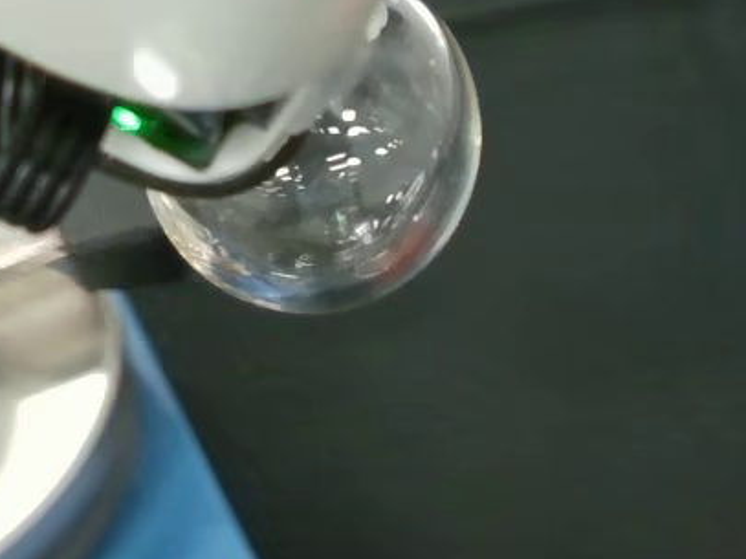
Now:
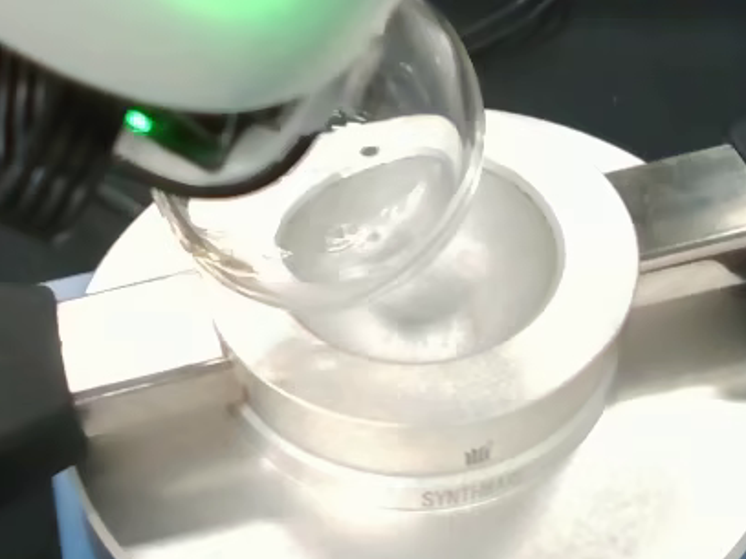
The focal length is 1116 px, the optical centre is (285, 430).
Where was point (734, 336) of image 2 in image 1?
[73, 334]
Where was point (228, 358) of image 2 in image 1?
out of view
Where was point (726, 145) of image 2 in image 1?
hidden
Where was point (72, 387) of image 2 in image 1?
out of view
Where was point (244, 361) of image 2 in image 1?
out of view
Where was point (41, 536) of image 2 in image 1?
out of view
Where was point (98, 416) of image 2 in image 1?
out of view
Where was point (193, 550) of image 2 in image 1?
out of view
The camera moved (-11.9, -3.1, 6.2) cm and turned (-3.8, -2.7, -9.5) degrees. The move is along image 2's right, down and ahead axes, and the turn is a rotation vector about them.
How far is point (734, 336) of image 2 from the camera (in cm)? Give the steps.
Match in image 1: (73, 334)
Lens distortion: small
Without the rotation = (73, 334) rotated by (3.8, 2.7, 9.5) degrees = (150, 231)
Shift in x = 150 − 734 = -584 px
Pixels from centre = 150 − 285 = -135 px
Depth = (focal length × move right − pixels from centre × move ahead) ÷ shift = (1116 × (-11.9) − (-135) × 6.2) ÷ (-584) = (-13280.4 − (-837)) ÷ (-584) = -12443.4 ÷ (-584) = 21.3 cm
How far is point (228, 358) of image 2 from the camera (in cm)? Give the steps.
Match in image 1: out of view, so can't triangulate
Estimated depth ≈ 19.8 cm
